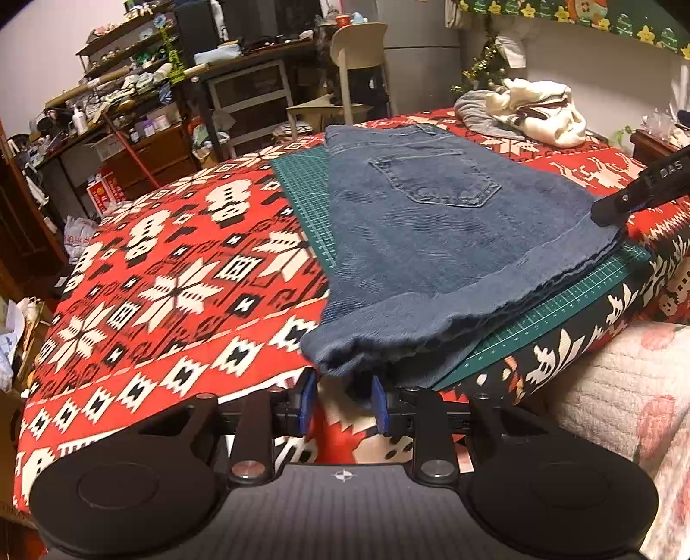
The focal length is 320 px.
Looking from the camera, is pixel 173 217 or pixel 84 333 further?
pixel 173 217

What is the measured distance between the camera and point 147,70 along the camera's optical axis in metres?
1.198

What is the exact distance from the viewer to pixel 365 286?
0.690ft

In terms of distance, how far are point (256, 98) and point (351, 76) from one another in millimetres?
867

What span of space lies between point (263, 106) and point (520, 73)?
4.784 ft

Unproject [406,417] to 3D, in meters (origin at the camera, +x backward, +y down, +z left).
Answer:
(-0.096, 0.037, -0.020)

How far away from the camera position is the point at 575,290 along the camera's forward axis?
19.9 cm

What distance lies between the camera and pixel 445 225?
0.837ft

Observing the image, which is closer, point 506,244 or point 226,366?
point 226,366

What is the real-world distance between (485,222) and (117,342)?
0.340 metres

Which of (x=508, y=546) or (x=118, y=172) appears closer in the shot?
(x=508, y=546)

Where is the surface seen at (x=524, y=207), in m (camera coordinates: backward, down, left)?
(-0.257, -0.087, -0.168)

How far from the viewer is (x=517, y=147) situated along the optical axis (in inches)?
15.60

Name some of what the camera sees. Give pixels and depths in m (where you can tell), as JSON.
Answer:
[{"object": "pale quilt", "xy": [625, 387]}, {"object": "chair", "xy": [357, 64], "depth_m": 0.936}, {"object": "green cutting mat", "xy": [560, 310], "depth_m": 0.190}, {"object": "red patterned blanket", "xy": [172, 280], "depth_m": 0.285}]

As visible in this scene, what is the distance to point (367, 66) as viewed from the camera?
0.973 metres

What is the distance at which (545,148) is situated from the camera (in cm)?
40.0

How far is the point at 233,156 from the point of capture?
69.15 inches

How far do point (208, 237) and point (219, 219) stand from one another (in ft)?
0.125
